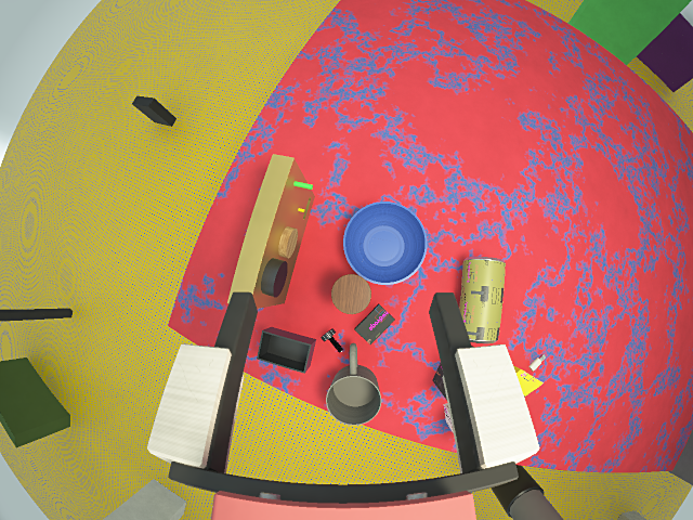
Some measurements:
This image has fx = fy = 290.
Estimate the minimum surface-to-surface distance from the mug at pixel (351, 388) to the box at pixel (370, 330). 1.5 centimeters
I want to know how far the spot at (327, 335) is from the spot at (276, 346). 9.1 centimeters
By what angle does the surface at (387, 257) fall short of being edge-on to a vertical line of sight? 89 deg
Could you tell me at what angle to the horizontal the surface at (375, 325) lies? 0 deg
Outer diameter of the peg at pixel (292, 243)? 4.0 centimeters
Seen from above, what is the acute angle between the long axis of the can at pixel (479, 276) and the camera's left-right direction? 84 deg
